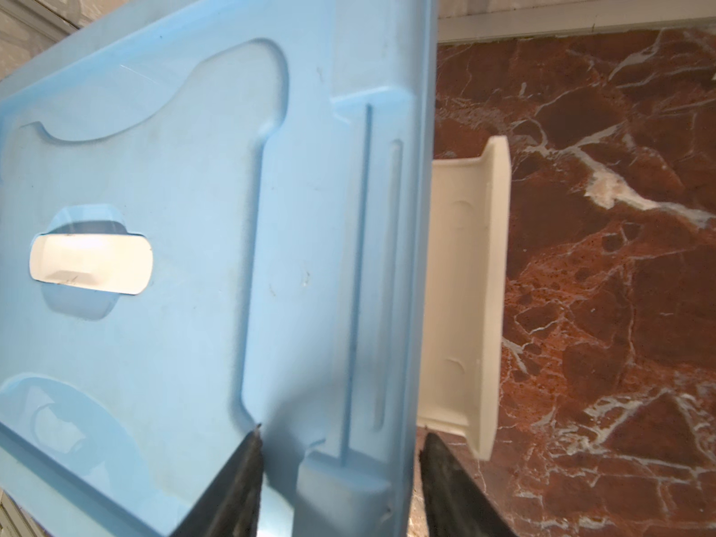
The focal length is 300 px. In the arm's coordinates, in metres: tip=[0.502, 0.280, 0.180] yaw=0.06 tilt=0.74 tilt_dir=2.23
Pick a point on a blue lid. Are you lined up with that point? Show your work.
Blue lid: at (225, 128)
Going straight down, the gripper lands at: (335, 445)
Error right in the image ≈ -0.041 m
Error up in the image ≈ 0.104 m
Image right, in the arm's axes = (cos(yaw), sin(yaw)) = (cos(0.06), sin(0.06)) = (0.998, 0.060)
Image up, in the arm's axes = (-sin(yaw), cos(yaw)) = (-0.060, 0.998)
Move = error right * image right + error up * image up = -0.041 * (0.998, 0.060) + 0.104 * (-0.060, 0.998) = (-0.047, 0.101) m
New position = tip + move = (0.502, 0.280) + (-0.047, 0.101) = (0.455, 0.381) m
Distance to move = sqrt((-0.047)^2 + 0.101^2) = 0.111 m
Lined up (within 0.02 m)? 0.111 >= 0.02, so no
